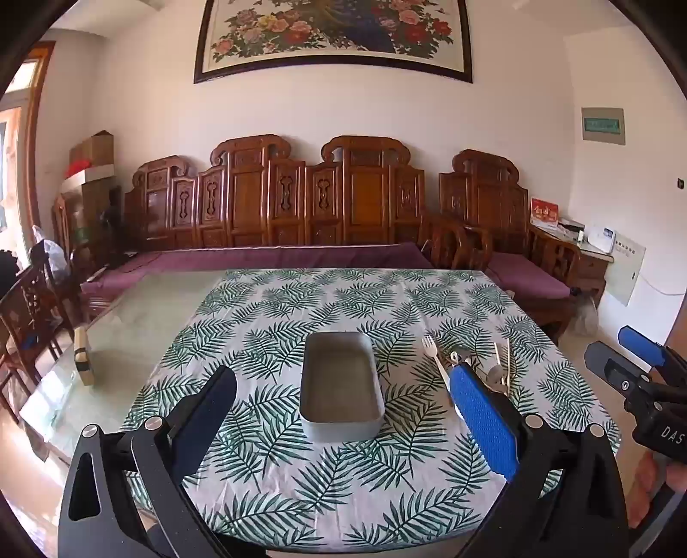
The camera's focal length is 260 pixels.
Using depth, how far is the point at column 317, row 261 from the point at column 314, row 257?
0.2ft
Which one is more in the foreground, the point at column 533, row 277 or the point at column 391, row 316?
The point at column 391, row 316
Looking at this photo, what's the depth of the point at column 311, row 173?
4.7ft
